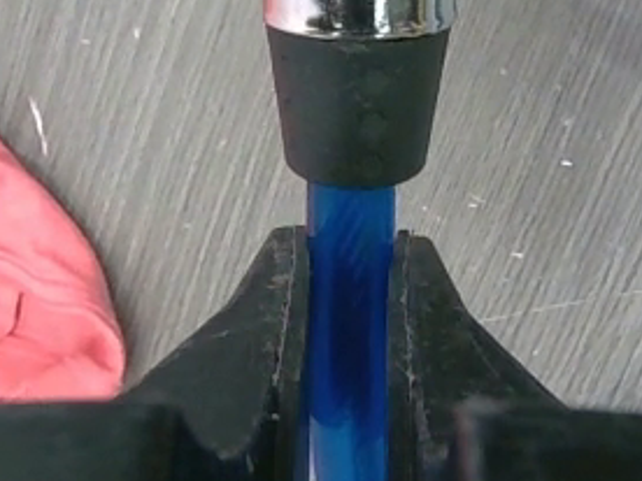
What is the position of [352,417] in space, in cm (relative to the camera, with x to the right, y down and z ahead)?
(0.4, 2.4, 13.1)

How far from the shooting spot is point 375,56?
0.108m

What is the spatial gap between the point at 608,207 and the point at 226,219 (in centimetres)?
14.0

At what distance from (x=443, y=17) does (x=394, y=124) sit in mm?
15

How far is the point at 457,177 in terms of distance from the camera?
0.308 meters

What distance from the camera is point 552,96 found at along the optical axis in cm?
29.1

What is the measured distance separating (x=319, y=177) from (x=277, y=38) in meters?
0.019

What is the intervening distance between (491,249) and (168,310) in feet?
0.434

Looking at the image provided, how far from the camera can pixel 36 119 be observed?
378mm

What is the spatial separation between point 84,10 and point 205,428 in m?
0.317

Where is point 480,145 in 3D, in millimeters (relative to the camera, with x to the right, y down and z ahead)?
(54, -32, 303)

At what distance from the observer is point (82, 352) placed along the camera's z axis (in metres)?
0.365

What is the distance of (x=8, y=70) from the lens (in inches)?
14.98

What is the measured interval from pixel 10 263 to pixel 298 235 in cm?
26.7

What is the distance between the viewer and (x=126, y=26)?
0.354 m

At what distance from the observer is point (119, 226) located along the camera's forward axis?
0.368 metres

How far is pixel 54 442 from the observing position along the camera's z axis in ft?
0.118

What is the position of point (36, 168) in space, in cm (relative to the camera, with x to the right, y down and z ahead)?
(-11.8, -3.0, 38.1)
